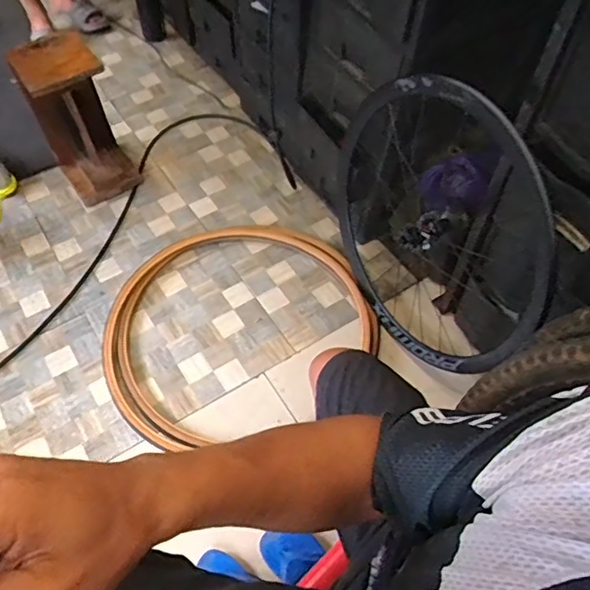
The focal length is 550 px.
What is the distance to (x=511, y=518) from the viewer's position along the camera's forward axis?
0.912 ft

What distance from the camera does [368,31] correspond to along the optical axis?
1.194 metres

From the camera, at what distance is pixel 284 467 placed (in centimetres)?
36.4

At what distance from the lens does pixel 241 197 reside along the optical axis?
1.644 m

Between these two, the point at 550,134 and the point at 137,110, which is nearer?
the point at 550,134

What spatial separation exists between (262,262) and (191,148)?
1.710ft

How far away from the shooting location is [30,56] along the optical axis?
143.7cm

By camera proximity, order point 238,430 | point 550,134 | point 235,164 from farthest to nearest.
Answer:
point 235,164 → point 238,430 → point 550,134

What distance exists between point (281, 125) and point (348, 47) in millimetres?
374

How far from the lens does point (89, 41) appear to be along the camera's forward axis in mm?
2039

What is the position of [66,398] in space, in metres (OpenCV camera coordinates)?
(-0.531, 0.240, 1.279)

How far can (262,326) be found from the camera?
138.3 cm

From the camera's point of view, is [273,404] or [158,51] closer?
[273,404]

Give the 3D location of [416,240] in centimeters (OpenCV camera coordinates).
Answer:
(24.9, -11.3, 113.2)

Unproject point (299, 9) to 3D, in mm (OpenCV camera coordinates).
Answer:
(11, -686, 1323)

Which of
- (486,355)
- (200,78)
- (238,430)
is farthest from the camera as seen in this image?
(200,78)

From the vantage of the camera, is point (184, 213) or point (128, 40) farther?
point (128, 40)

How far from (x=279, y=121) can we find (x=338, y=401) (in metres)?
1.040

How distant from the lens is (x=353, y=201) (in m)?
1.455

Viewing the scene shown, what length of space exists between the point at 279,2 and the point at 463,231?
69.4cm

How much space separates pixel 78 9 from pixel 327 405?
2129 millimetres

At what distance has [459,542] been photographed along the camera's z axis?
0.297 metres

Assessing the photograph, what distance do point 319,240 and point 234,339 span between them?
1.255ft
